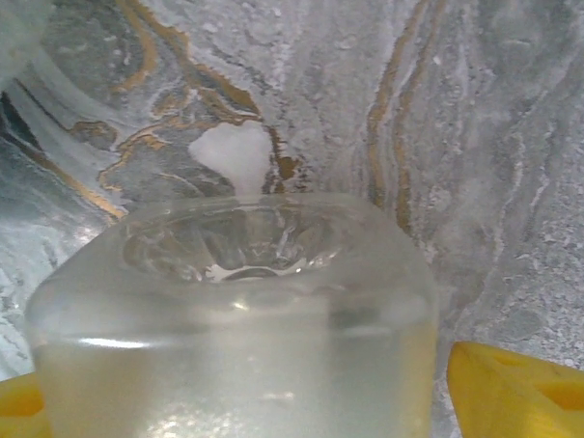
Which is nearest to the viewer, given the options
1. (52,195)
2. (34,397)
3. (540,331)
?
(34,397)

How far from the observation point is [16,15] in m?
0.081

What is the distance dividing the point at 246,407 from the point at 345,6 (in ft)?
0.274

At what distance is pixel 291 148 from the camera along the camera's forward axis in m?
0.093

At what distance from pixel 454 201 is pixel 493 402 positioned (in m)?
0.049

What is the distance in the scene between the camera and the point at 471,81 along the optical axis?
9.1 cm

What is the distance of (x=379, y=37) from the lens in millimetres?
87

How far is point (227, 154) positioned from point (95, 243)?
39mm

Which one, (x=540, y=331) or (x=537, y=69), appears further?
(x=540, y=331)

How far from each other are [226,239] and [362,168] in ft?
0.126

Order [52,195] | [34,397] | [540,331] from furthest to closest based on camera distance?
1. [540,331]
2. [52,195]
3. [34,397]

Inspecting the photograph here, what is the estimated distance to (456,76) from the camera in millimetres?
91

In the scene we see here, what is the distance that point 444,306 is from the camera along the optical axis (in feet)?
0.357

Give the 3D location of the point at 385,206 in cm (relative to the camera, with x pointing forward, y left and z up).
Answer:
(9.9, -2.5, 0.3)

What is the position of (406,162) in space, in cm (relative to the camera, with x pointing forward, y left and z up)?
(9.6, -2.9, 1.4)

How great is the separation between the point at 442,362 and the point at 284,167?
77mm

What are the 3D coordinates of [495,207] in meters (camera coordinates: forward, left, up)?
(0.101, -0.055, 0.003)

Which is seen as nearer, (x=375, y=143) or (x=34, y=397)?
(x=34, y=397)

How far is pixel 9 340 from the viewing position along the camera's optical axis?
0.102m

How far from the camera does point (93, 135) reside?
0.089 meters

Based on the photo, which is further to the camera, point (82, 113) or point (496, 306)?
point (496, 306)

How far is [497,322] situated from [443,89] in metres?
0.071

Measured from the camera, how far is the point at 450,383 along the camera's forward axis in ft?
0.304
